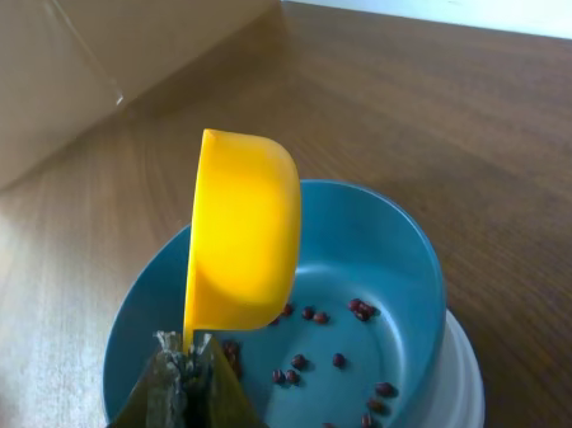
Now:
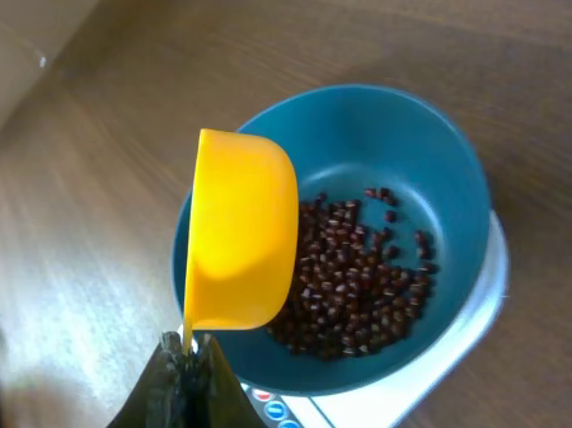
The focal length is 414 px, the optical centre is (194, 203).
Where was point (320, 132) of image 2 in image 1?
[315, 225]
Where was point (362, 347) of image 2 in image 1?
out of view
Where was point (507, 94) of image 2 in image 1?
[536, 249]
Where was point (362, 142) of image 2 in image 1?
[353, 248]
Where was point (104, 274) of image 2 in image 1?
[85, 307]
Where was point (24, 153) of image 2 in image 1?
[72, 173]
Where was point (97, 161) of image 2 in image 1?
[125, 199]
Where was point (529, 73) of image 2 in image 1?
[566, 233]
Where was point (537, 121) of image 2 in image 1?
[561, 287]
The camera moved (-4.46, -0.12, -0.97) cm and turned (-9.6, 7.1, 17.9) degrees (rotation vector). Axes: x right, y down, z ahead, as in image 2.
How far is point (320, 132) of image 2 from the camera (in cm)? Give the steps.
In image 1: (315, 225)
Lens distortion: small
Without the rotation = (315, 225) rotated by (9.6, -7.1, -17.9) degrees = (253, 127)
Shift in x = 253 - 320 = -67 px
Pixels from centre = 253 - 194 = 59 px
Depth = (focal length * move right - pixels from centre * move ahead) / shift = (414 * (-4.46) - 59 * (-0.97)) / (-67) = (-1846.44 - (-57.23)) / (-67) = -1789.21 / (-67) = 26.7 cm
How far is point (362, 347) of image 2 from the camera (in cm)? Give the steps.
In image 1: out of view, so can't triangulate
Depth by eye ≈ 22.5 cm
